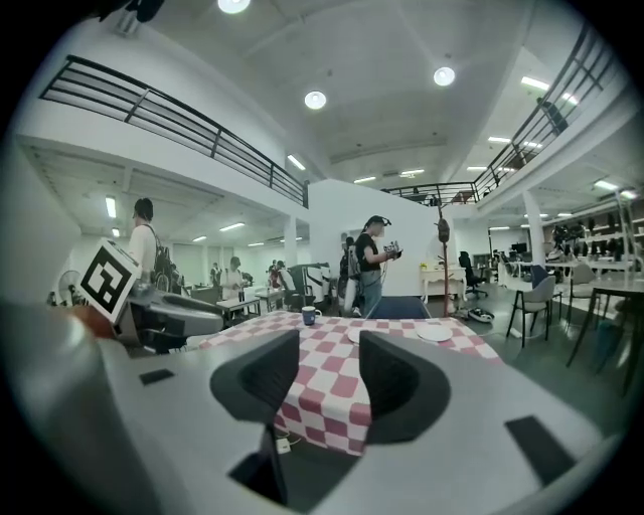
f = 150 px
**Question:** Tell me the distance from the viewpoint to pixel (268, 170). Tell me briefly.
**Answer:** Estimated at 3.34 metres.

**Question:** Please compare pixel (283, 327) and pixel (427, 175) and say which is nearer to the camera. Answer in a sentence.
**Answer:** The nearer one is pixel (283, 327).

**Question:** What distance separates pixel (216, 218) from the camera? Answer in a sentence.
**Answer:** The depth is 3.77 metres.

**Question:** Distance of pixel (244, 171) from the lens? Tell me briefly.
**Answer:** Roughly 2.72 metres.

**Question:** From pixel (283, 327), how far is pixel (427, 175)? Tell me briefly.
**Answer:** Somewhere around 9.24 metres.

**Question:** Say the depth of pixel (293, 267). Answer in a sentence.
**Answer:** The camera is 3.24 metres from pixel (293, 267).

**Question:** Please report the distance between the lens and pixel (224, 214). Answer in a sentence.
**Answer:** It's 3.65 metres away.

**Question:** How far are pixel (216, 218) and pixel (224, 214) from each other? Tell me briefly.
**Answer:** approx 0.40 metres

